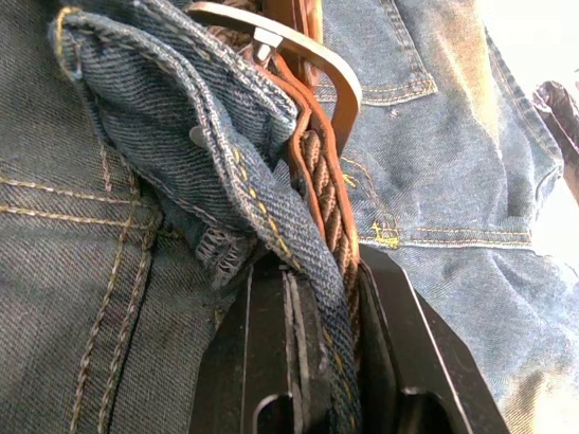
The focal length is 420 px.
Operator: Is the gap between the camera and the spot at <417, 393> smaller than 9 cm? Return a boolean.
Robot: true
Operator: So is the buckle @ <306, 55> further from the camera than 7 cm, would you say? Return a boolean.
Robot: true
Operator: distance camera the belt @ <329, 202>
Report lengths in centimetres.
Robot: 8.0 cm
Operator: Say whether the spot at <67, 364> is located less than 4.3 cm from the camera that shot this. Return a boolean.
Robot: false
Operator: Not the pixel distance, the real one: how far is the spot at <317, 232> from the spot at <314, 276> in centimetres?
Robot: 0.8 cm
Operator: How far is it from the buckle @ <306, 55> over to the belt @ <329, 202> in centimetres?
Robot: 3.8 cm
